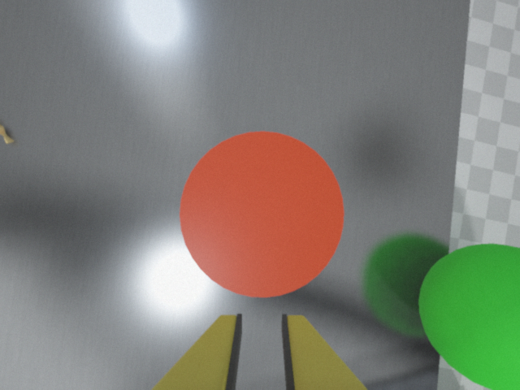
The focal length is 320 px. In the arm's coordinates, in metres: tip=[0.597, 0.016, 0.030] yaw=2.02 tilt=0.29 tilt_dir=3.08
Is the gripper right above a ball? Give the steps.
Ball: pixel (476, 313)
Going straight down, the gripper lands at: (244, 274)
Offset right in the picture ≈ 0.092 m
Offset up in the picture ≈ -0.009 m
Picture right, in the arm's axes = (cos(yaw), sin(yaw)) = (cos(2.02), sin(2.02)) = (-0.434, 0.901)
Picture up, in the arm's axes = (-sin(yaw), cos(yaw)) = (-0.901, -0.434)
Move = offset right * picture right + offset up * picture up = 0.092 * (-0.434, 0.901) + (-0.009) * (-0.901, -0.434) = (-0.032, 0.087) m
New position = tip + move = (0.597, 0.016) + (-0.032, 0.087) = (0.565, 0.103) m
Distance to move = sqrt((-0.032)^2 + 0.087^2) = 0.093 m
Lined up (within 0.02 m)? 0.093 >= 0.02, so no
